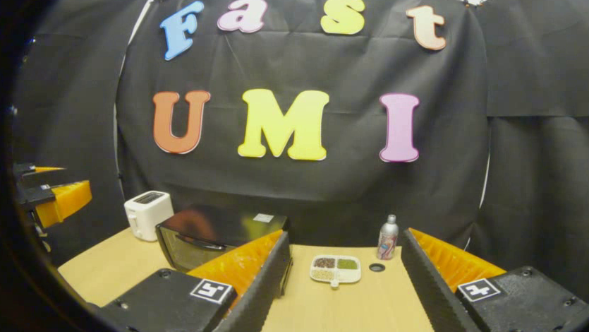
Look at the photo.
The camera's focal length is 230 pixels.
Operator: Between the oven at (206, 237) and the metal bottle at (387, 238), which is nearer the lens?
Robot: Looks like the oven.
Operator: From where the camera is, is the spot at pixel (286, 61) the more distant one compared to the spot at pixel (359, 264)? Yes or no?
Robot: yes
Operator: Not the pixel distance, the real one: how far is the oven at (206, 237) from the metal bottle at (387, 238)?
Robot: About 22.0 inches, straight-line.
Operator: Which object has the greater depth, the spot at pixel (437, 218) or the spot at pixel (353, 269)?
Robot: The spot at pixel (437, 218) is further.
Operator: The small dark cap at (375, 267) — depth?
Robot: I'd say 25.9 inches.
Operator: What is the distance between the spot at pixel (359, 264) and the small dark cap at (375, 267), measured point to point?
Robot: 2.2 inches
